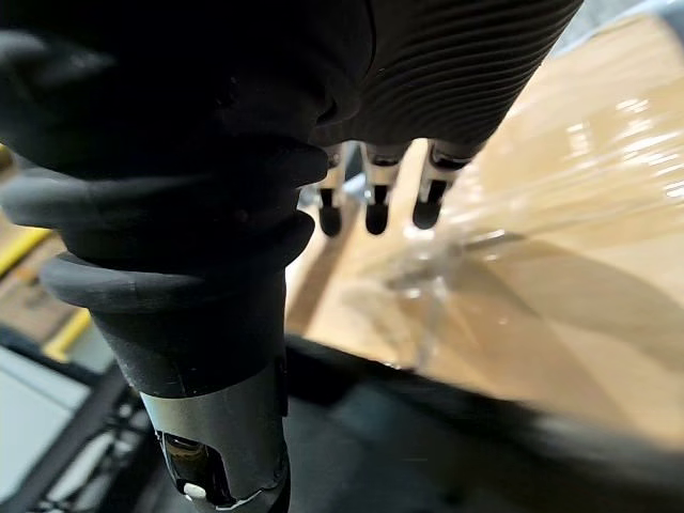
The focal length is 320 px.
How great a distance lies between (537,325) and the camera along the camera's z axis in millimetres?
93

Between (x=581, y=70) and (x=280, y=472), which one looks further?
(x=581, y=70)

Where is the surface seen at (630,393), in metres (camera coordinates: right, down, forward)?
(0.085, 0.036, 0.091)

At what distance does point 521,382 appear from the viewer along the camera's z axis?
0.097 m

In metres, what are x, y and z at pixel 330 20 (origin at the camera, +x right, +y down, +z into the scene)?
(0.000, -0.039, 0.051)

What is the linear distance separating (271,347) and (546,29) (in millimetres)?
90

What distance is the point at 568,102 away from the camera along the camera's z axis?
0.169 m

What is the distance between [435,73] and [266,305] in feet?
0.217

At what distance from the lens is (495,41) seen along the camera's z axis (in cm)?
6.7

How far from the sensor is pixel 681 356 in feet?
0.290

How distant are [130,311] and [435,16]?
7.8 cm

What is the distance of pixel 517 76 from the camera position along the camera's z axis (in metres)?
0.077

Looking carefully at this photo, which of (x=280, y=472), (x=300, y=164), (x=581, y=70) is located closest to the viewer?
(x=300, y=164)

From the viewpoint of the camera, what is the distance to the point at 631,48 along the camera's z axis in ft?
0.519

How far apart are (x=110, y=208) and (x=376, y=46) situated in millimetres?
57

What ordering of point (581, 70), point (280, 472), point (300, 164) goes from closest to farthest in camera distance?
1. point (300, 164)
2. point (280, 472)
3. point (581, 70)

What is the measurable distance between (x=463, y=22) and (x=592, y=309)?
87 mm

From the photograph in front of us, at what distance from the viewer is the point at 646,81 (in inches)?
5.66

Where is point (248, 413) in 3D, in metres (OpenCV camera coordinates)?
(-0.019, 0.032, 0.073)

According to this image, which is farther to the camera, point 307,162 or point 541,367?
point 541,367

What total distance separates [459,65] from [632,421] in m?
0.106

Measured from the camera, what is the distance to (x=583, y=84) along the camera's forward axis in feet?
0.552

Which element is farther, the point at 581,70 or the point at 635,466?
the point at 581,70
